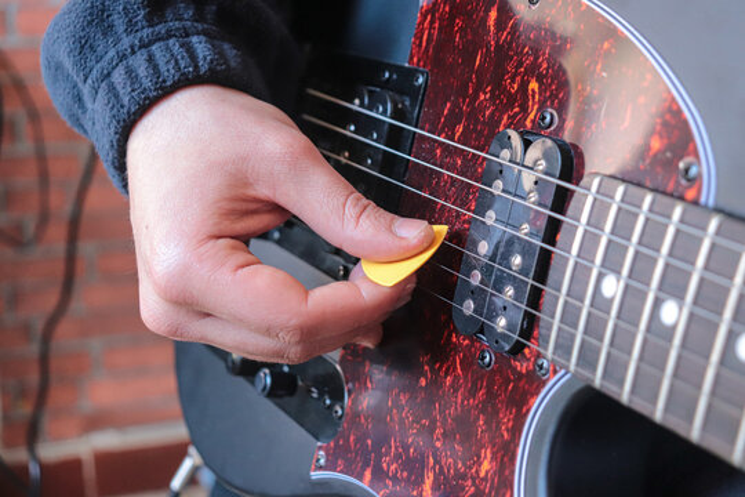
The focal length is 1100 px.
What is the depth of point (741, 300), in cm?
26.2
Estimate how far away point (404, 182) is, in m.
0.371
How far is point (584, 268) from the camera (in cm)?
29.8
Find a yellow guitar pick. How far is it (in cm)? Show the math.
Location: (403, 265)
Opposite edges: (371, 279), (446, 234)
Span in pixels = sqrt((446 - 371)**2 + (279 - 234)**2) = 87 px
Real span ~ 2.7 cm
Distance = focal length * real span / span in pixels = 1100 * 2.7 / 87 = 34.1 cm
